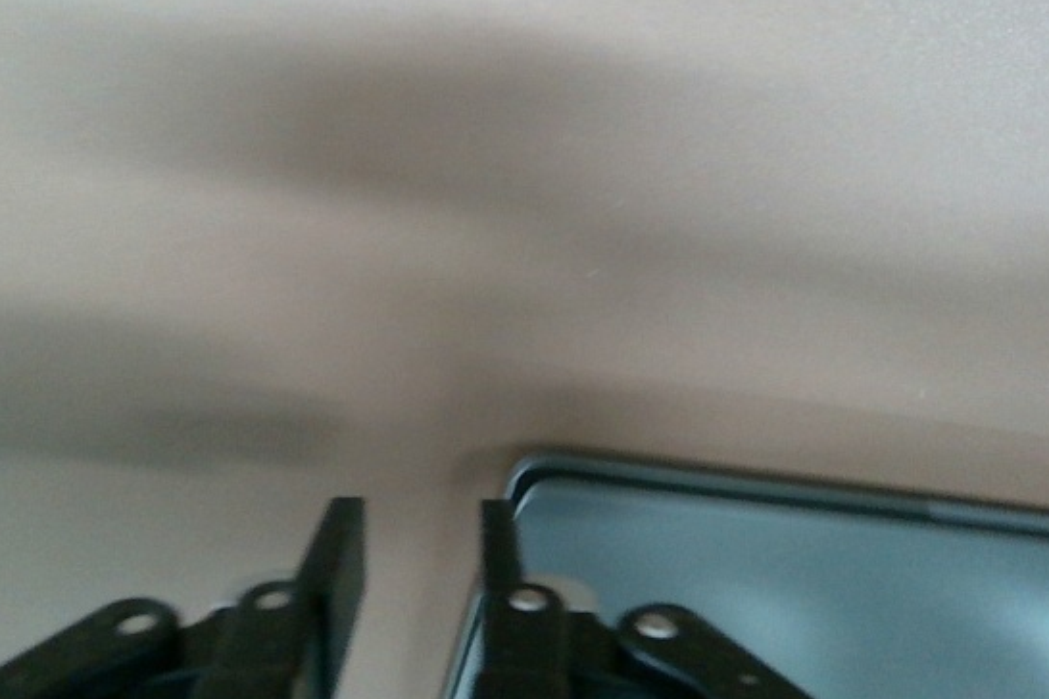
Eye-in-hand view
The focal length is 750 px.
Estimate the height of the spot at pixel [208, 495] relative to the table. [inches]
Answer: 0.0
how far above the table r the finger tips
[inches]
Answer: 1.2
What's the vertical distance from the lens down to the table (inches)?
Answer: 6.4
